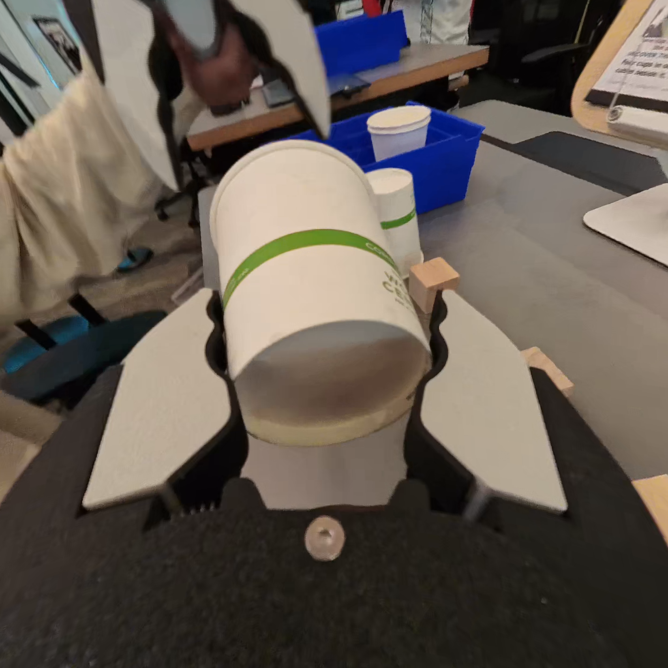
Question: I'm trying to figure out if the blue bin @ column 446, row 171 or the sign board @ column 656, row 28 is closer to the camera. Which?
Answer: the sign board

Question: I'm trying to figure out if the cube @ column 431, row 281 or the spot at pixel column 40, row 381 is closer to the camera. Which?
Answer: the cube @ column 431, row 281

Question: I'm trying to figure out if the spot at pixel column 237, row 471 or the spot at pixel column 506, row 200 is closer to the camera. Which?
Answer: the spot at pixel column 237, row 471

